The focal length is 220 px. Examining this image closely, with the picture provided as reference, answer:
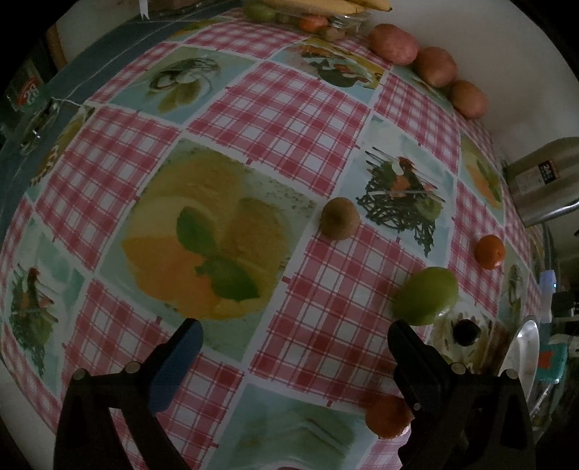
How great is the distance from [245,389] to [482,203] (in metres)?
0.311

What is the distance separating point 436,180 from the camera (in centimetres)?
18.5

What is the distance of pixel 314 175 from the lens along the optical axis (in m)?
0.156

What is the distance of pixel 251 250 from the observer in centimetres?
13.4

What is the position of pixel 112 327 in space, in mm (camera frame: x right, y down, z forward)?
(-115, 56, 100)

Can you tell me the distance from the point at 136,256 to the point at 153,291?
2.6 centimetres

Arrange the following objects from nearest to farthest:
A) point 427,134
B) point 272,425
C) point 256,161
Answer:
point 272,425
point 256,161
point 427,134

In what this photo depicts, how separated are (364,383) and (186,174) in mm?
190

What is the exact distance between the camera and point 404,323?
9.1cm

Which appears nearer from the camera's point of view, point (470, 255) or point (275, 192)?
point (275, 192)

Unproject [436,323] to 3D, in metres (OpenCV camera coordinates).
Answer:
(0.124, 0.071, 0.147)

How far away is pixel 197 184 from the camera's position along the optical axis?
0.137 m

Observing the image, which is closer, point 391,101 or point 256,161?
point 256,161

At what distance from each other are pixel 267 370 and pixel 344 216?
0.103 meters

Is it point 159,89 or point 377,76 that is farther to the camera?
point 377,76

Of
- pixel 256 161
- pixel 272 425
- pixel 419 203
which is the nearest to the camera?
pixel 272 425

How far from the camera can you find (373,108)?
19.1 centimetres

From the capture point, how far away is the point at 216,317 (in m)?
0.119

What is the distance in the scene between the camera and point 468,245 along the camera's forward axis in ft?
0.574

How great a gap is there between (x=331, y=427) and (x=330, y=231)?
13.7 centimetres

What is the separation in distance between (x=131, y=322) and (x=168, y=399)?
70 millimetres

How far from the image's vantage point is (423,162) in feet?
0.611

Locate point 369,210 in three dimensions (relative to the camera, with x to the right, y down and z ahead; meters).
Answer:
(0.059, -0.019, 0.158)
